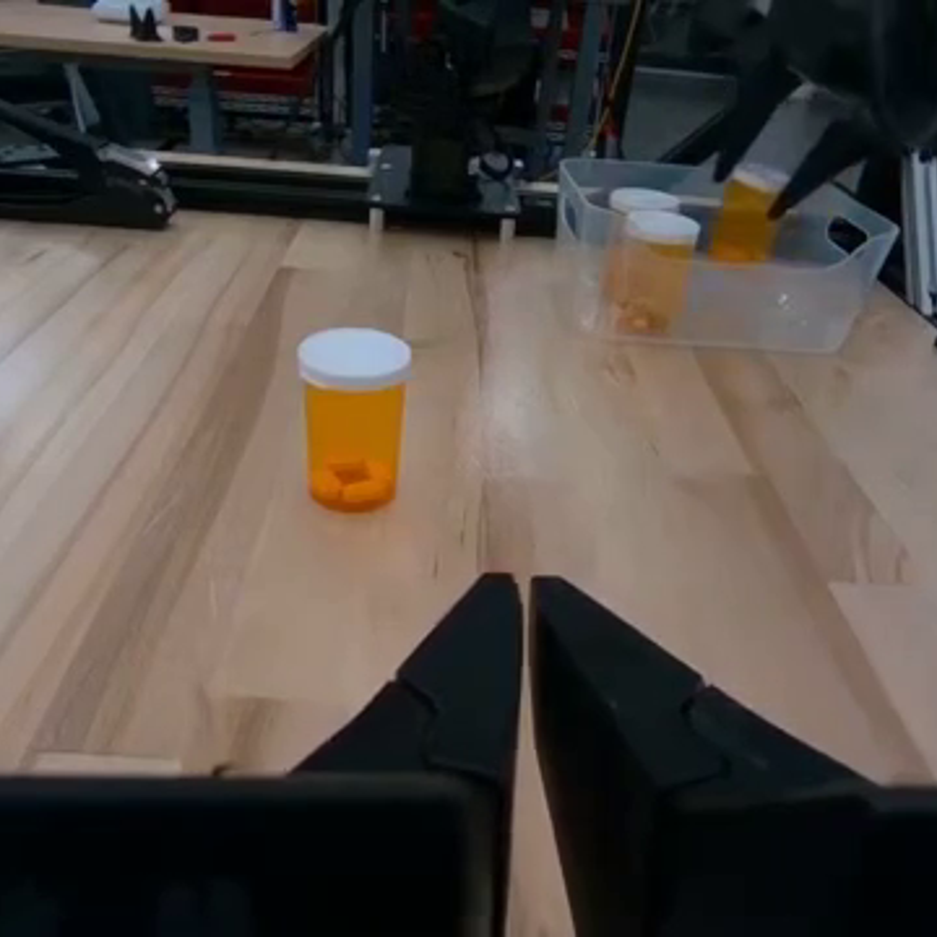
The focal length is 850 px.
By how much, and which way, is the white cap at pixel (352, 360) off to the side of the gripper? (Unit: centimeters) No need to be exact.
Best guess: 5 centimeters left.
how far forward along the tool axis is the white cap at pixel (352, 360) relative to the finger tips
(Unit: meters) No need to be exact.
About 0.24 meters, forward only.
